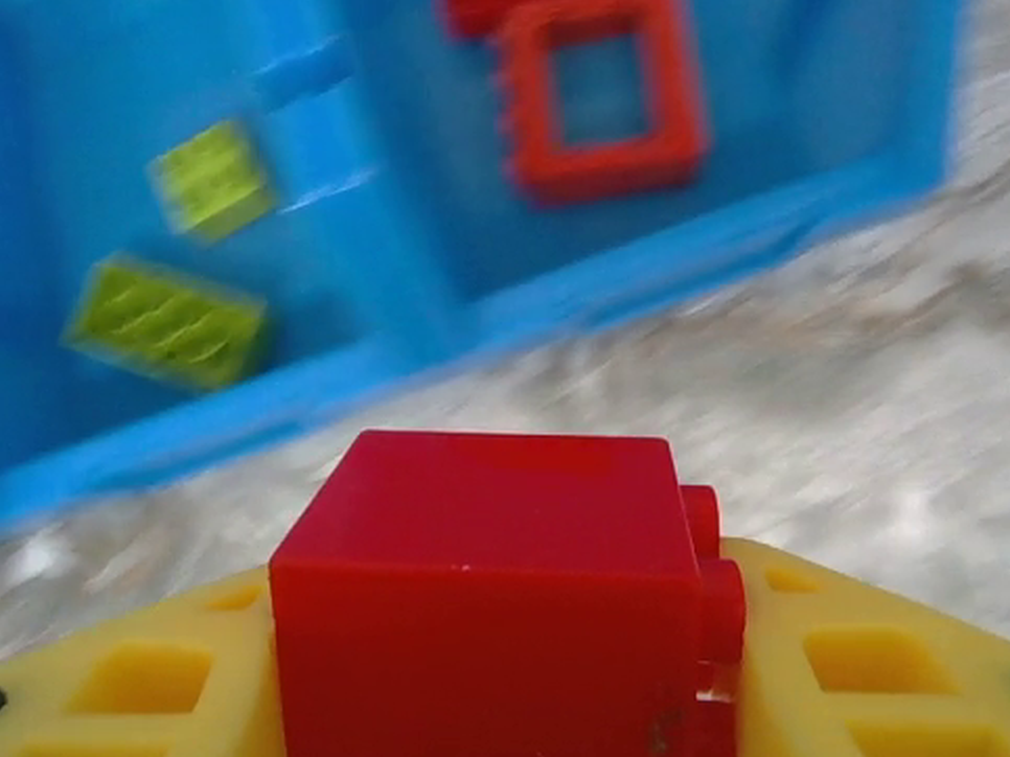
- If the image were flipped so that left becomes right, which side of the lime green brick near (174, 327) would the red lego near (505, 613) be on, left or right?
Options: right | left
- left
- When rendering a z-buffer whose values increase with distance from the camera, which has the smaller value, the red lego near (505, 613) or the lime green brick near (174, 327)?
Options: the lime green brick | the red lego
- the red lego
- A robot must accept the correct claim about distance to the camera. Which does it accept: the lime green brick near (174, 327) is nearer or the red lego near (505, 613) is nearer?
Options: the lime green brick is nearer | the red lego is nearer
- the red lego is nearer
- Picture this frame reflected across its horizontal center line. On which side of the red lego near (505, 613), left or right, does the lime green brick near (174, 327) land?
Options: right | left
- left
